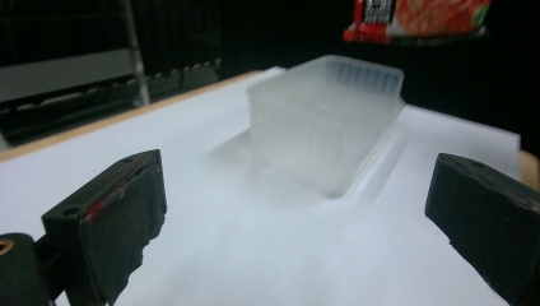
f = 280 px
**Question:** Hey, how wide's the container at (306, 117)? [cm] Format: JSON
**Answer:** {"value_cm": 15.6}

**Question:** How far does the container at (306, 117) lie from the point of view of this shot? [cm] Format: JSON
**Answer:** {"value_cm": 27.2}

